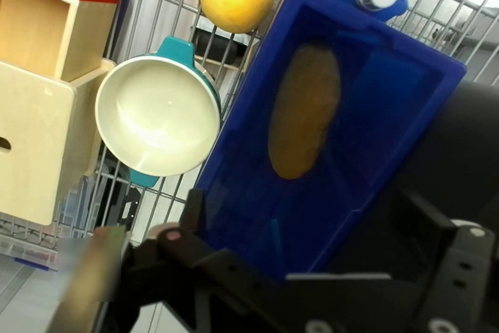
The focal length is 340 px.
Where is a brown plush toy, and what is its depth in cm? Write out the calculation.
Location: (304, 113)
Edges: (280, 176), (325, 47)
Size in pixels = sqrt((325 - 280)**2 + (176 - 47)**2) = 137 px
True size ~ 13.2 cm
Depth = focal length * true size / size in pixels = 340 * 13.2 / 137 = 32.8 cm
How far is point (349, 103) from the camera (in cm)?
37.5
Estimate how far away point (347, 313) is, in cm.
8.4
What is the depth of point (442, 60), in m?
0.236
